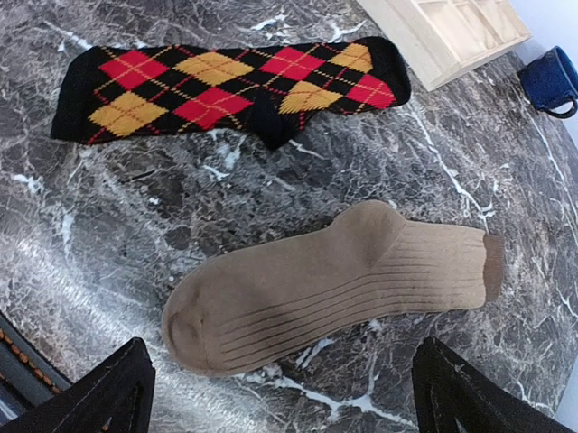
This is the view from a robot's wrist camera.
- How far into the scene is the tan sock at pixel x=334, y=289, counting from the camera?
- 216 mm
- How far into the scene is the spot at x=168, y=297, counting from the camera?
- 185 mm
- How far into the scene is the argyle sock at pixel x=236, y=86, counting from the camera?
- 213 mm
- How far into the scene is the spot at x=142, y=419, counting from the camera?
- 80 mm
- How far into the scene is the spot at x=330, y=197, counting from the camera?
- 229 mm
